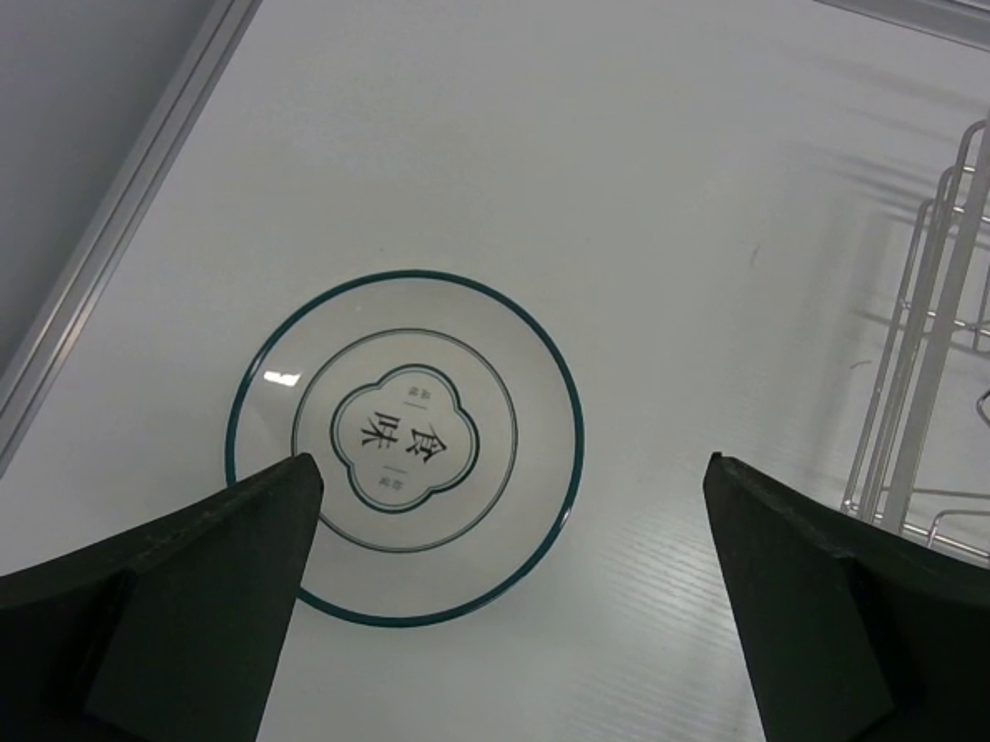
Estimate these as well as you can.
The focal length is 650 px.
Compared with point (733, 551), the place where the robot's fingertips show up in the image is higher.
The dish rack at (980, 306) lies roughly 337mm from the fingertips.
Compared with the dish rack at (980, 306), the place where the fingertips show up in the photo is lower.
